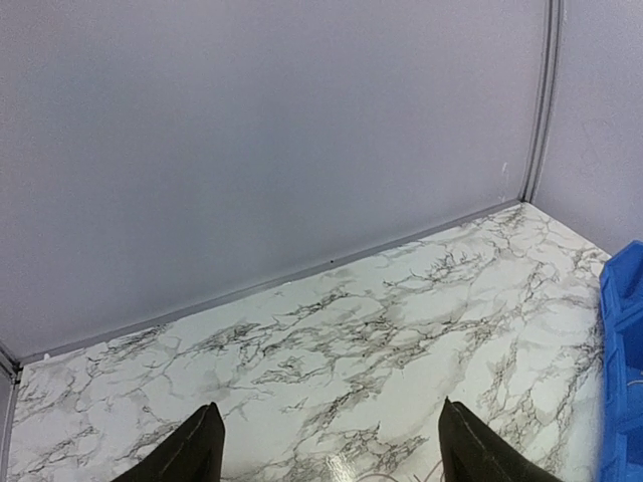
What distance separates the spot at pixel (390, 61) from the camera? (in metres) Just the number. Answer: 0.453
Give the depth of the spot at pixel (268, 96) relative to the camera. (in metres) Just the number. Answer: 0.414
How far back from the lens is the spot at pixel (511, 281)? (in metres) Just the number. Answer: 0.510
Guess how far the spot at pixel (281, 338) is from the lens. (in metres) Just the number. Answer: 0.454
